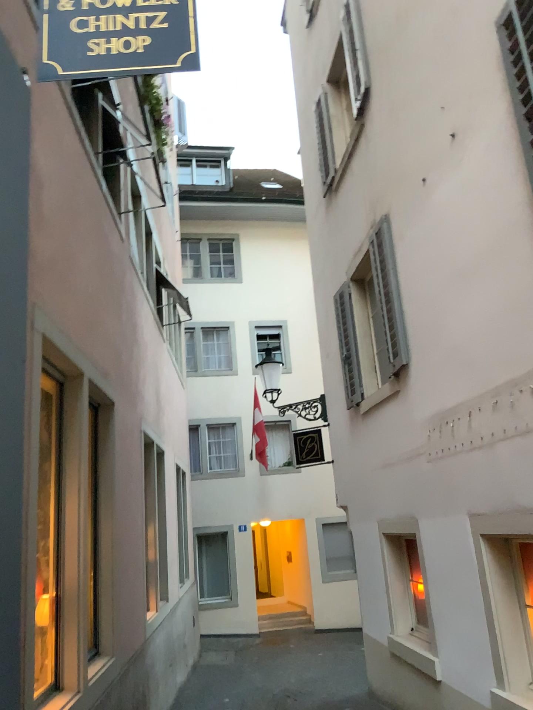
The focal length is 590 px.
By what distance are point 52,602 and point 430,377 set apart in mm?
3274

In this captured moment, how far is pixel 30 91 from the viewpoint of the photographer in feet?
11.3

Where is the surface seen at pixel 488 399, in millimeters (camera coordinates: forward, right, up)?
(4008, 1508, -351)

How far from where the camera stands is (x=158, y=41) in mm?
2645

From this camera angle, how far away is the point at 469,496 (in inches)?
171

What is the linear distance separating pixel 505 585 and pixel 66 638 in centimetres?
296

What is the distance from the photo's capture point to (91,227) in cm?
492

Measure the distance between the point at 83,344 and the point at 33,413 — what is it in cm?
163

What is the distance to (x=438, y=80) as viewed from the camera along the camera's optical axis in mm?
4660

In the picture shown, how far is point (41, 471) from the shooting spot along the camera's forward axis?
3.95m

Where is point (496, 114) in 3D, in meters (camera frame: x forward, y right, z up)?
(3.72, 1.45, 1.47)

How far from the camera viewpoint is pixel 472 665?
4.36m

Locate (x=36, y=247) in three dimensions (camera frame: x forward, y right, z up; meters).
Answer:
(3.36, -1.30, 0.57)

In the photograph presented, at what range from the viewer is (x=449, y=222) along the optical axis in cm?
448

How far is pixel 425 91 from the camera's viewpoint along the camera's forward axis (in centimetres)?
496

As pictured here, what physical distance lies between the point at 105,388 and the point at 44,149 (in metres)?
2.00
